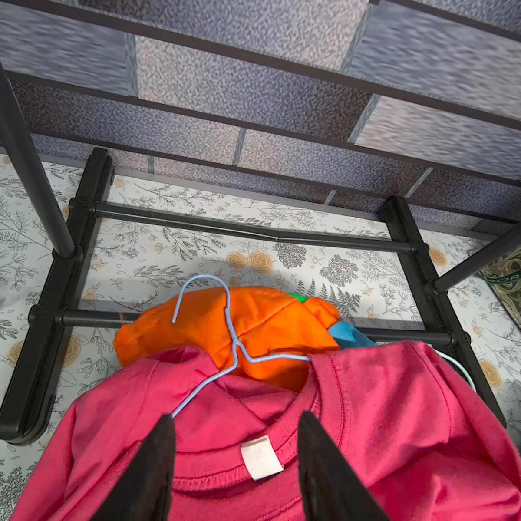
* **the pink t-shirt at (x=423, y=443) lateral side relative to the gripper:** right
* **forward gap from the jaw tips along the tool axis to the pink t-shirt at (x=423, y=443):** 8.8 centimetres
